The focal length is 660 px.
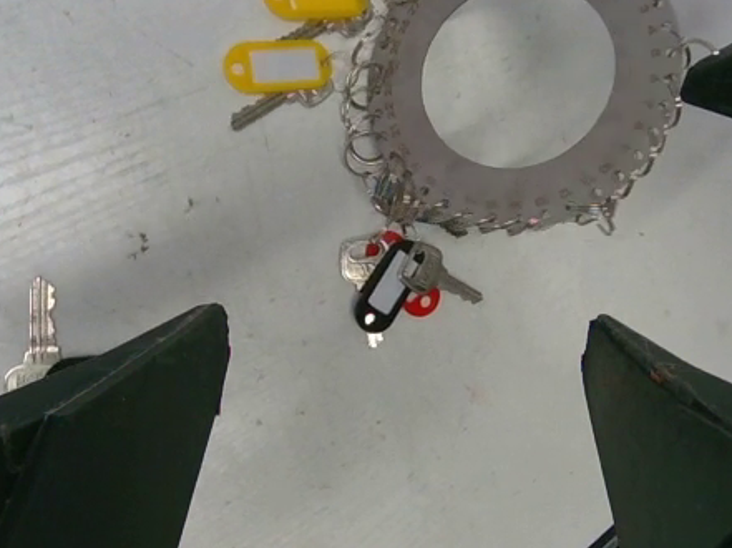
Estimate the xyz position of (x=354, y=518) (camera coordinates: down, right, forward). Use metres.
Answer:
(0.117, -0.005, 0.317)

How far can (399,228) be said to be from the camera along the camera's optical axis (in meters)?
0.319

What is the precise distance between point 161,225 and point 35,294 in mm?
53

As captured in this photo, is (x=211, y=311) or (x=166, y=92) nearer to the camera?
(x=211, y=311)

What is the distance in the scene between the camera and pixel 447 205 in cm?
30.3

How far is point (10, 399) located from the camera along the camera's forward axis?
0.315 ft

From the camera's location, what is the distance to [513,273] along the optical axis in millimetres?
347

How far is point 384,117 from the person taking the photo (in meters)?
0.309

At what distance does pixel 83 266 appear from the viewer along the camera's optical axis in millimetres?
268

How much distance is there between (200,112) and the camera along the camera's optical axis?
0.282 meters

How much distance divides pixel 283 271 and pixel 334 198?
0.136 feet

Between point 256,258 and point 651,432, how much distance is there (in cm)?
21.7

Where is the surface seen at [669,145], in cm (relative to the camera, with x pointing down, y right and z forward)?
(-8.1, 19.1, 39.1)

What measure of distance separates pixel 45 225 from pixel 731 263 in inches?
15.74

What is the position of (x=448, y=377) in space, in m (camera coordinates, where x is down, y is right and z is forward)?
(0.053, 0.043, 0.334)

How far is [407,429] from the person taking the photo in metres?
0.326

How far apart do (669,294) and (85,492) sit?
1.243 ft

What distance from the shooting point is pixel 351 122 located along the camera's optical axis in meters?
0.308

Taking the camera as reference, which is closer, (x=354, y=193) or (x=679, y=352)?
(x=354, y=193)

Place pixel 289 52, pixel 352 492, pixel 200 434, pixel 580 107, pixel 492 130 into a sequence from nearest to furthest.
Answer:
1. pixel 200 434
2. pixel 289 52
3. pixel 352 492
4. pixel 492 130
5. pixel 580 107

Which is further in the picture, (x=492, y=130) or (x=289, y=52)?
(x=492, y=130)

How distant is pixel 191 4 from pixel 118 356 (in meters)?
0.212

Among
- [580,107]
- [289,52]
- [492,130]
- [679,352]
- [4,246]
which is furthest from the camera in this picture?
[679,352]
